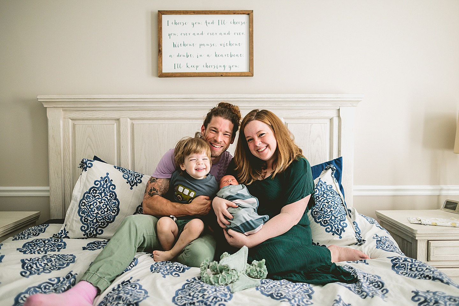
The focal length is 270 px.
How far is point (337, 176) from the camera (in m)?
1.685
